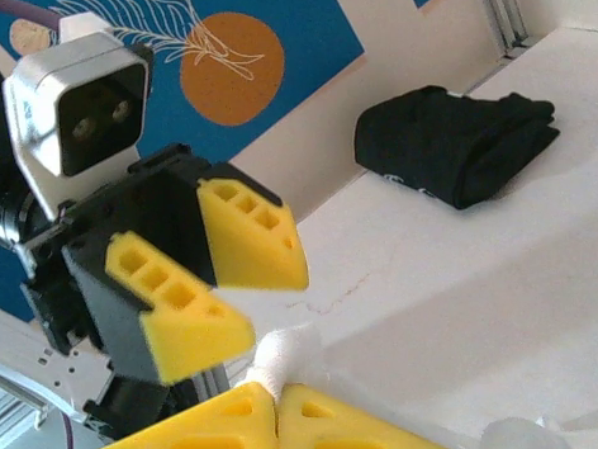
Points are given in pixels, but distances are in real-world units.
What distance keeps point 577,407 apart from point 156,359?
0.370 m

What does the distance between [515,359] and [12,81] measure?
0.448m

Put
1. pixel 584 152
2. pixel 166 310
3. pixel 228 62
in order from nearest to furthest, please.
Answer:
pixel 166 310 < pixel 584 152 < pixel 228 62

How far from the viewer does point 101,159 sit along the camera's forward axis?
20.3 cm

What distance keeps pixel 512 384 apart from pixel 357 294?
0.217 meters

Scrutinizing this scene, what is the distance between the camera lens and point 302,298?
2.198 feet

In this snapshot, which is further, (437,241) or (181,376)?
(437,241)

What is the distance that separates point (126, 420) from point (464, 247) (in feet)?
1.353

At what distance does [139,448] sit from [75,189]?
0.173 metres

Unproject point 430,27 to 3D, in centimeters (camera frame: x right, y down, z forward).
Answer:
(21.2, -32.0, 81.9)

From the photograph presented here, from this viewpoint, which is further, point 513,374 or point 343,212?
point 343,212

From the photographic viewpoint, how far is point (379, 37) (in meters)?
0.795

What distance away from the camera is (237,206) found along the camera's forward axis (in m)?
0.220

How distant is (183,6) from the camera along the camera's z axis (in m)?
0.675

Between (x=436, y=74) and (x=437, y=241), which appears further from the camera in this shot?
(x=436, y=74)

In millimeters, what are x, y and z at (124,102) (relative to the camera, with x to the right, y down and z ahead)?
(-68, -48, 191)

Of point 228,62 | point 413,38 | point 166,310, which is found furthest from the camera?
point 413,38

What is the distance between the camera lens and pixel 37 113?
17.4cm

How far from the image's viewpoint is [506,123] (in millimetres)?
603

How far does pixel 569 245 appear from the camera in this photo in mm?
512

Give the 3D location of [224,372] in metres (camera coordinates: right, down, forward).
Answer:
(-0.097, 0.192, 0.643)

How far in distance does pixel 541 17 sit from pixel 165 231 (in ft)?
2.601

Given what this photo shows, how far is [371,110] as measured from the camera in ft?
2.517
